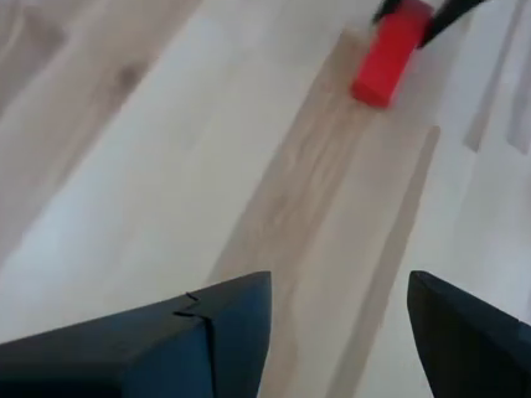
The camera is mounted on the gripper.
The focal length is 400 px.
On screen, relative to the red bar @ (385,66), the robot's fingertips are lower.
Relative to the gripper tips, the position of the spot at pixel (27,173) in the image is higher.
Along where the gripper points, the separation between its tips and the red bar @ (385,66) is 19.7 cm.
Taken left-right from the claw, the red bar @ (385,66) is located 4.4 cm right.
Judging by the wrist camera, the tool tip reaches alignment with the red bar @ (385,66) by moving up.
